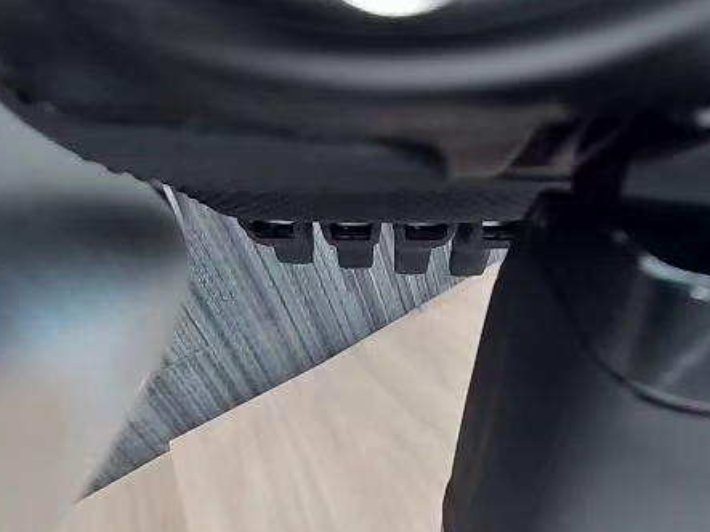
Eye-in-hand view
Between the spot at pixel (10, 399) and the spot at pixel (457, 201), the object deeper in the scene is the spot at pixel (10, 399).
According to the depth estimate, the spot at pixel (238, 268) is 62.7 cm from the camera.
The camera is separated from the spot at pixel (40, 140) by 13.8 cm.
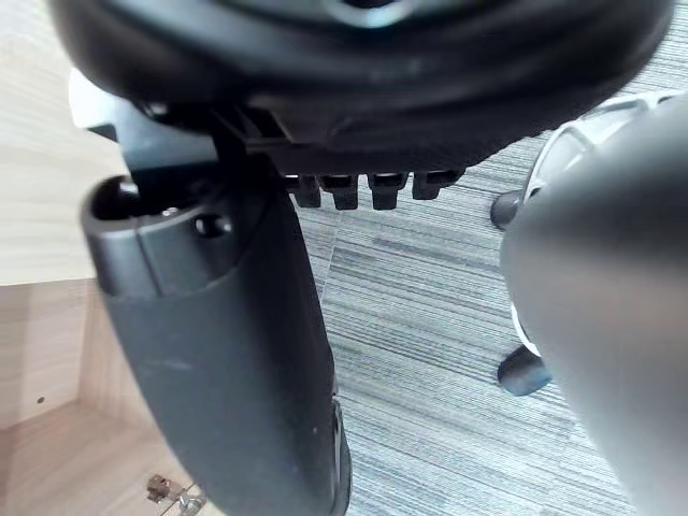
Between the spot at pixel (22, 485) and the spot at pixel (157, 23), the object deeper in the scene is the spot at pixel (22, 485).
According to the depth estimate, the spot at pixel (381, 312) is 58.4 cm from the camera.
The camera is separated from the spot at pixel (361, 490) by 61.6 cm.
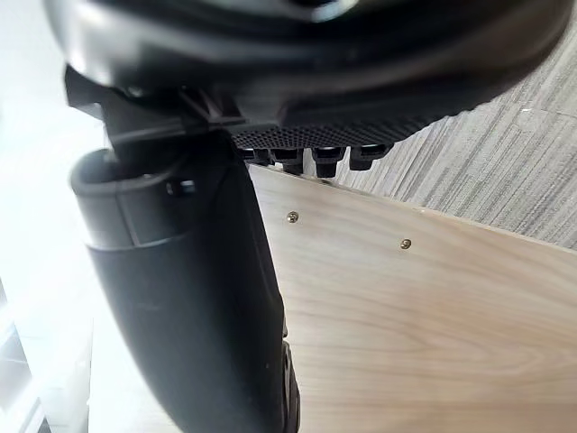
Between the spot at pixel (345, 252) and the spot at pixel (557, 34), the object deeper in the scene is the spot at pixel (345, 252).
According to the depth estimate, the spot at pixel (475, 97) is 5.3 cm from the camera.
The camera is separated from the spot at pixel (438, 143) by 104.7 cm.
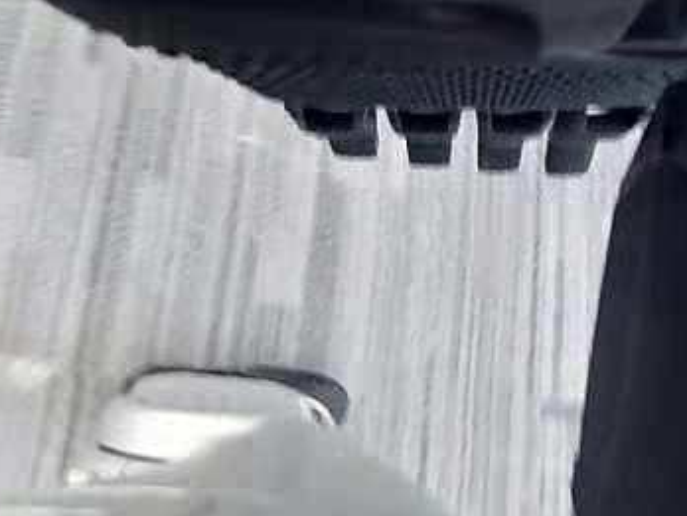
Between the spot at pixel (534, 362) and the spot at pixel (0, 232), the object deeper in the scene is the spot at pixel (534, 362).
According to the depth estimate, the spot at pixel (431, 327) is 64.3 cm from the camera.
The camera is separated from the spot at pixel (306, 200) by 61.2 cm.
